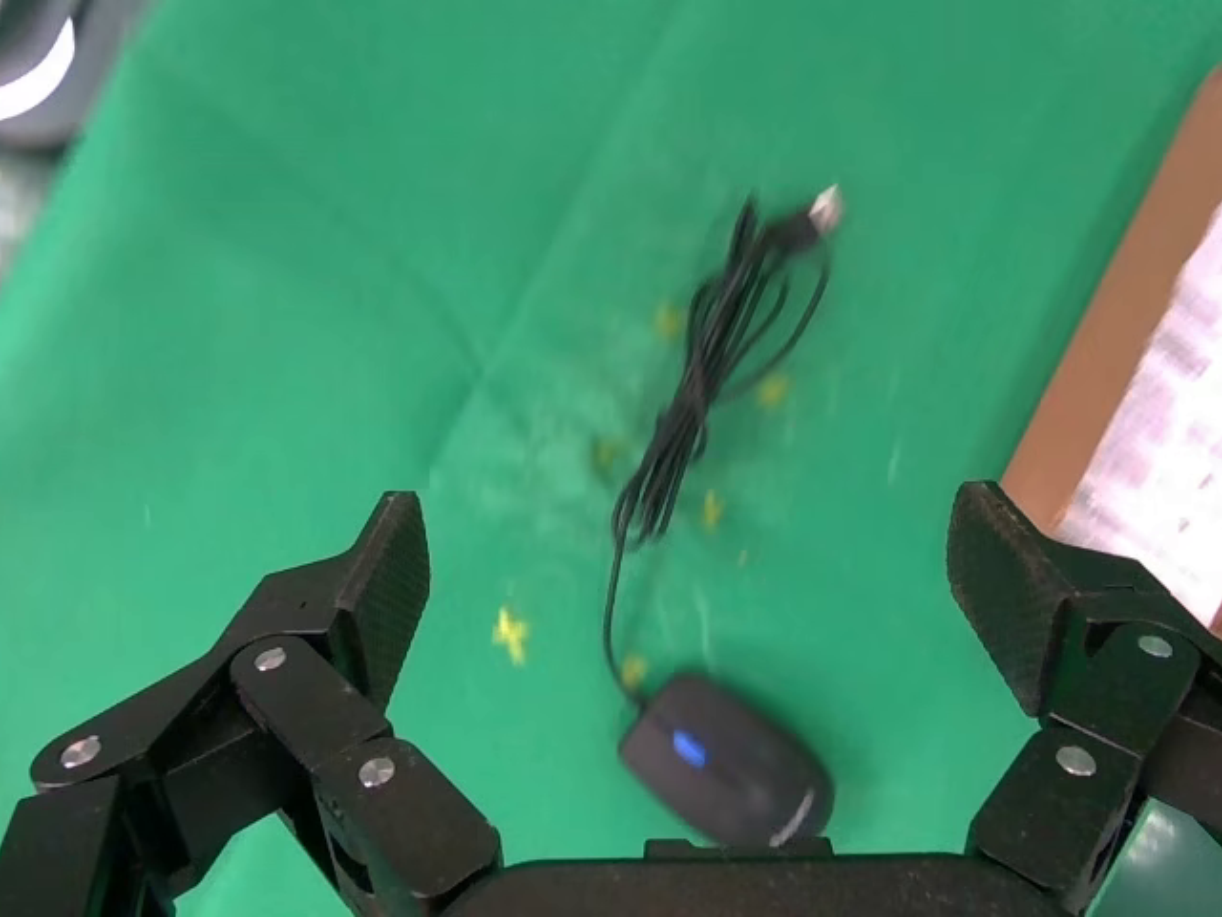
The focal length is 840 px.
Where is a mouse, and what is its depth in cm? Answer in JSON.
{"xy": [720, 763], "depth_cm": 35.5}
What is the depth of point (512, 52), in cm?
30.4
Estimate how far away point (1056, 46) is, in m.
0.360
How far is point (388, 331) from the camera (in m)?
0.311
